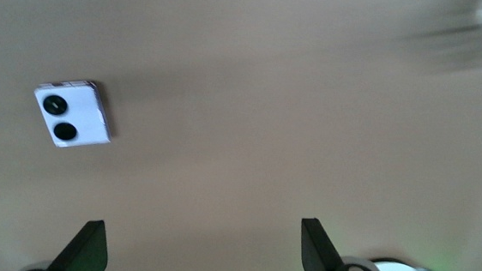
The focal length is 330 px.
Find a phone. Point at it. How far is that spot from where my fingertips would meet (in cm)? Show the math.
Where the fingertips would meet: pixel (204, 225), depth ≈ 16.4 cm
Phone: pixel (75, 113), depth ≈ 41.9 cm
Forward = object depth - fingertip depth = 41.9 - 16.4 = 25.5 cm
Right of the fingertips ≈ -18.0 cm
Down from the fingertips ≈ -4.8 cm
Total distance = sqrt(forward^2 + right^2 + down^2) = sqrt(25.5^2 + (-18.0)^2 + (-4.8)^2) = 31.6 cm
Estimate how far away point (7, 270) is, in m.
0.596
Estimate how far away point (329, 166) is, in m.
0.486
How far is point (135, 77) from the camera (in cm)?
41.5
